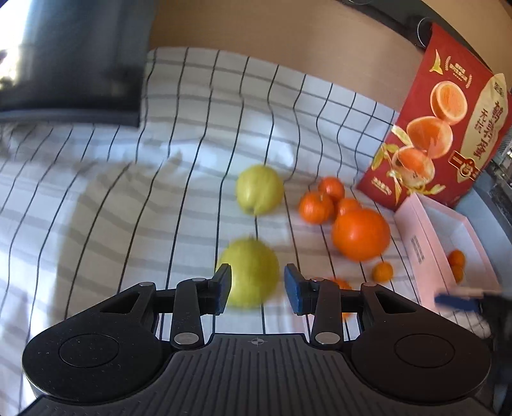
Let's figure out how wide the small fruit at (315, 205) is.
About 4.9 cm
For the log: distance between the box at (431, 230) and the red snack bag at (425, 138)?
About 14.8 cm
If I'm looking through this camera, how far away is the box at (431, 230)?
About 29.3 cm
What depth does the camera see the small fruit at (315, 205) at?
About 30.4 cm
